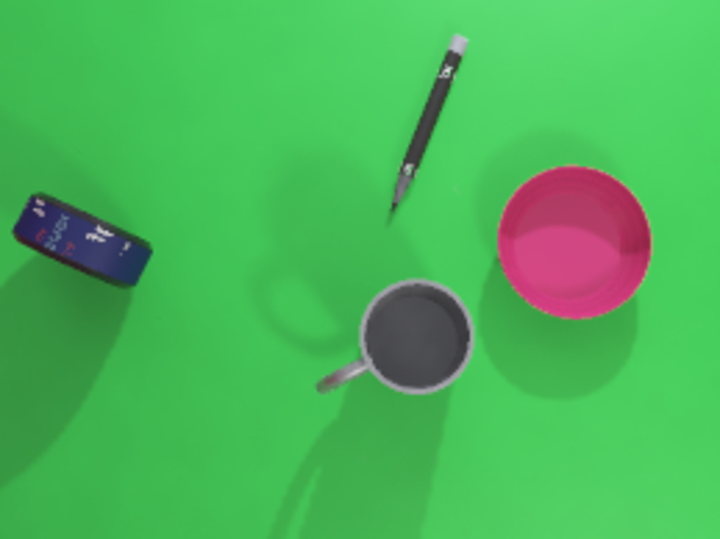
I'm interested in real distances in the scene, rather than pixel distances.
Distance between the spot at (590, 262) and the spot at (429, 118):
15.4 centimetres
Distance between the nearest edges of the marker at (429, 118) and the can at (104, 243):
16.5 centimetres
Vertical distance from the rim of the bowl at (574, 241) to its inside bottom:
2.5 centimetres
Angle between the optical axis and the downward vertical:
7°
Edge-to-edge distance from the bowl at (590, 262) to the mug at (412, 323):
4.2 centimetres
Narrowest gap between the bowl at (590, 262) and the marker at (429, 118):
6.9 centimetres
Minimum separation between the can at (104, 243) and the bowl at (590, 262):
23.2 centimetres
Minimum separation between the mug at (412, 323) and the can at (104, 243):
13.9 centimetres
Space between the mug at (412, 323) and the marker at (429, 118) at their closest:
5.7 centimetres
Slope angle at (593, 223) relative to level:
1°
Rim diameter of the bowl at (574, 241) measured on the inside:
10.3 centimetres
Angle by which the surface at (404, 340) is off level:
0°
